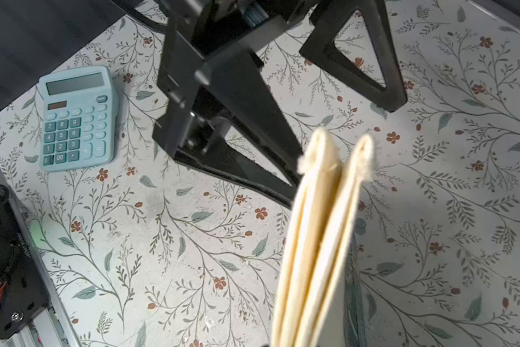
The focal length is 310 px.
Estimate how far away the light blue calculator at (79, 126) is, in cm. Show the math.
True size ≈ 14.8 cm
Endpoints: (77, 67), (81, 167)
Apparent size = √((81 - 77)² + (167 - 67)²) = 100 px
Distance = focal length · true size / apparent size = 310 · 14.8 / 100 = 45.9 cm
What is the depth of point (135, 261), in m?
0.414
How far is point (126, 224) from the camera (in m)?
0.433
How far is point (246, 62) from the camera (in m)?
0.136
